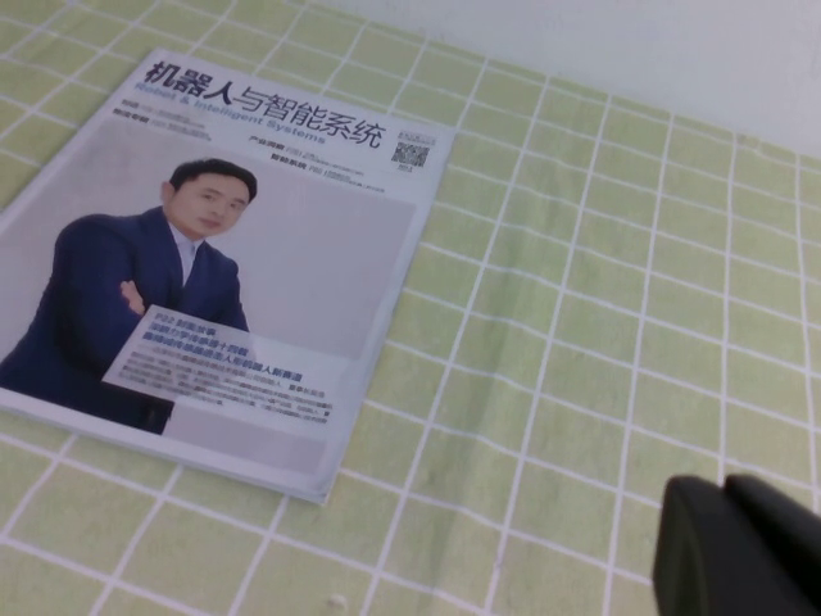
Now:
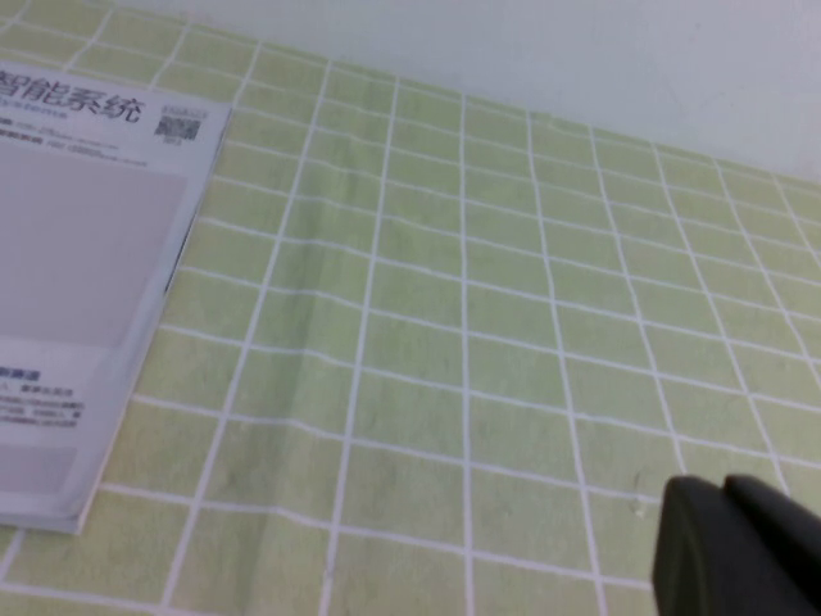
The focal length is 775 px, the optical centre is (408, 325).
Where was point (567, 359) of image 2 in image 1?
[728, 405]
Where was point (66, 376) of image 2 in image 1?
[318, 378]
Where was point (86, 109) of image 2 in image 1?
[339, 134]
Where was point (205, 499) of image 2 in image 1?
[411, 491]
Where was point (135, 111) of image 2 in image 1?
[377, 136]
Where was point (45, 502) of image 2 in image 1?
[302, 477]
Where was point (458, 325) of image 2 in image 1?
[630, 361]
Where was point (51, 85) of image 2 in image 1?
[313, 109]
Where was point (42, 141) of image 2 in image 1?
[306, 166]
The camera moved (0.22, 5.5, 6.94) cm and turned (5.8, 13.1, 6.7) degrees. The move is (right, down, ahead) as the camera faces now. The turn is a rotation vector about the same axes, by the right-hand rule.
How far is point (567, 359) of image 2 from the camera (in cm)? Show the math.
In image 1: (728, 405)
Lens distortion: small
Without the rotation = (728, 405) rotated by (-5.8, -13.1, -6.7) degrees = (549, 451)
Shift in y = 451 − 359 = 92 px
Pixels from centre = 451 − 325 = 126 px
Depth = (focal length × move down − pixels from centre × move ahead) / shift = (775 × 5.5 − 126 × 6.94) / 92 = (4262.5 − 874.44) / 92 = 3388.06 / 92 = 36.8 cm
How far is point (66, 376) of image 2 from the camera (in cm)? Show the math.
In image 1: (318, 378)
Lens distortion: small
Without the rotation = (318, 378) rotated by (-5.8, -13.1, -6.7) degrees = (140, 485)
Shift in y = 485 − 376 = 109 px
Pixels from centre = 485 − 325 = 160 px
Depth = (focal length × move down − pixels from centre × move ahead) / shift = (775 × 5.5 − 160 × 6.94) / 109 = (4262.5 − 1110.4) / 109 = 3152.1 / 109 = 28.9 cm
